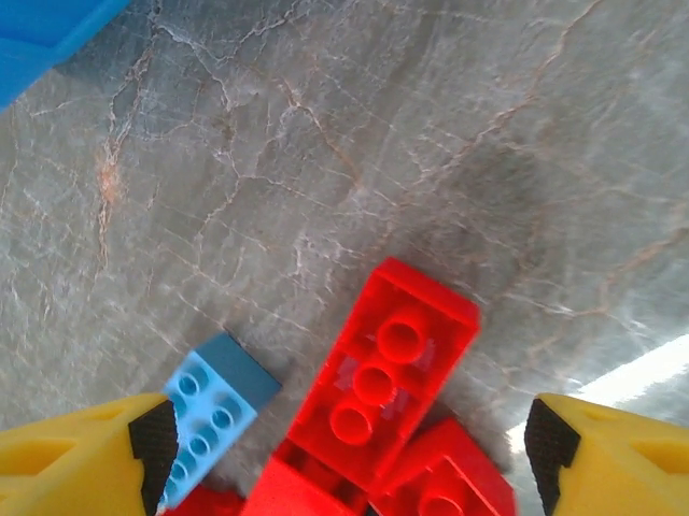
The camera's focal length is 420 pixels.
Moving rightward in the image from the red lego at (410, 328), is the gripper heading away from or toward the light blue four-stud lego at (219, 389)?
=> Away from
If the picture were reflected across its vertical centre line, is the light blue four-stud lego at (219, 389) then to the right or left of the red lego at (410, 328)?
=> Right
